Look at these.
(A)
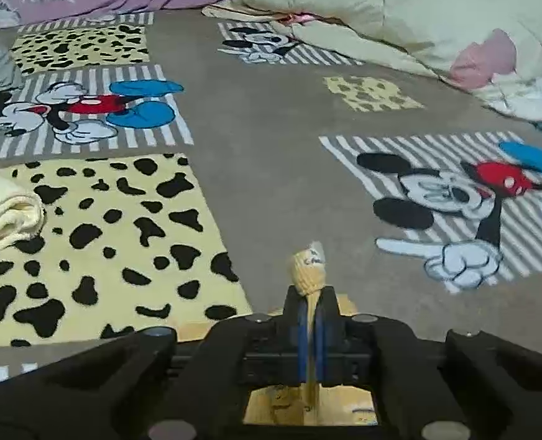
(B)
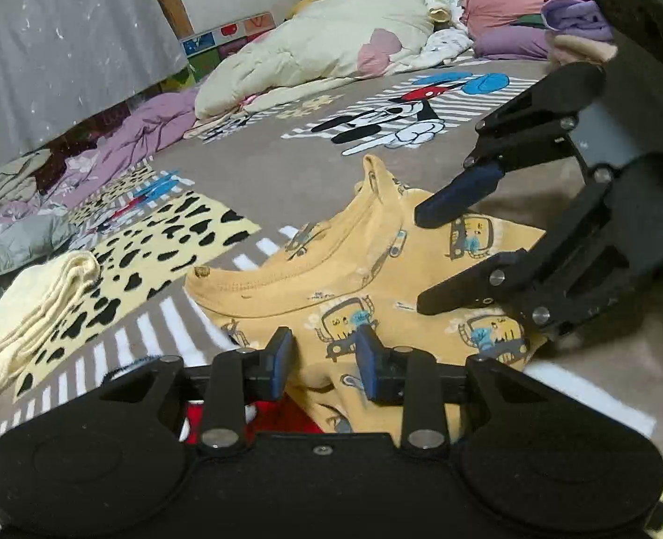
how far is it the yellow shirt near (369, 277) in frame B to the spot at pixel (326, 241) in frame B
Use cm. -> 3.9 cm
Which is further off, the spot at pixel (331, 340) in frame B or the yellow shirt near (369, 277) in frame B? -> the yellow shirt near (369, 277) in frame B
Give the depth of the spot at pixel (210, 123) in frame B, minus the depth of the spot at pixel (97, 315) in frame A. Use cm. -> 68.0 cm
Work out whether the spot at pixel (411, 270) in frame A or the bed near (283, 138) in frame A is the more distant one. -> the bed near (283, 138) in frame A
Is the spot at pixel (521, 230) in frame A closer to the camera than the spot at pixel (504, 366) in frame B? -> no
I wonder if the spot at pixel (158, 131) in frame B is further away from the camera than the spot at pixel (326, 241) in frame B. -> yes
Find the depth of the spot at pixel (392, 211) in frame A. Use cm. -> 48.6 cm
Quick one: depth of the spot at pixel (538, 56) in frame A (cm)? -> 82.2 cm
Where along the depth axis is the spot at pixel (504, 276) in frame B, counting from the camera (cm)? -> 12.9 cm
